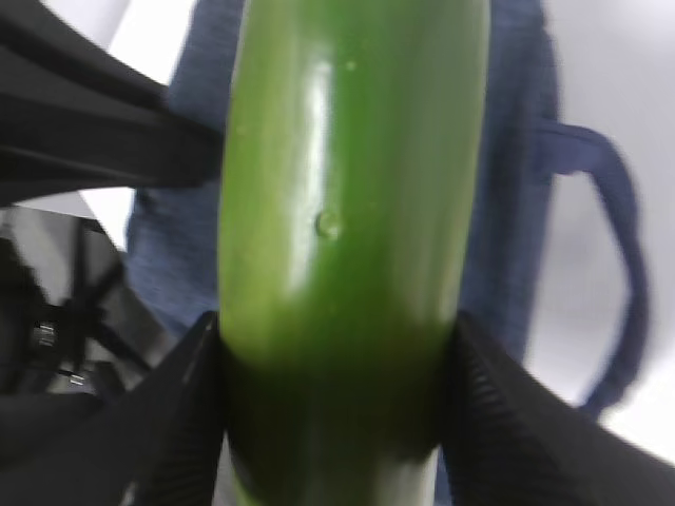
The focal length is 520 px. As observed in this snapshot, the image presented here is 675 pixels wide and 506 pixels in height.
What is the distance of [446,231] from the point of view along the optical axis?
0.094 metres

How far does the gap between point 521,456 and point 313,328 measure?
0.122 ft

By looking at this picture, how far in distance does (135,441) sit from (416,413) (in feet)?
0.169

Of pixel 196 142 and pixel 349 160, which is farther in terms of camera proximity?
pixel 196 142

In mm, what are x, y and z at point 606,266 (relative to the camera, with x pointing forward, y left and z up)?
(273, -140, -17)

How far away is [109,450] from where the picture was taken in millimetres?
67

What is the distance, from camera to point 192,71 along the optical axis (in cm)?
15.9

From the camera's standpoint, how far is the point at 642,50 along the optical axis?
275 mm

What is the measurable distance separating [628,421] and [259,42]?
0.858 feet

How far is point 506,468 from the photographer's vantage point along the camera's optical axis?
74 mm

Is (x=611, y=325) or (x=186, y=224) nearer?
(x=186, y=224)

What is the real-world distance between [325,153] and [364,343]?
0.033m

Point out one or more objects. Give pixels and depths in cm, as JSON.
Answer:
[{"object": "cucumber", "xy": [348, 211], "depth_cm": 8.4}]

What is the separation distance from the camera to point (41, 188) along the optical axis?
0.169 meters

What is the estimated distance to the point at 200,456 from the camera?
88mm

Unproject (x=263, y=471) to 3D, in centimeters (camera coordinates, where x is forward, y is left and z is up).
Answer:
(10.1, 1.5, -4.6)

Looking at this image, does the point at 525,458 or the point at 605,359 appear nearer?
the point at 525,458

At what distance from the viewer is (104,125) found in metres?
0.155
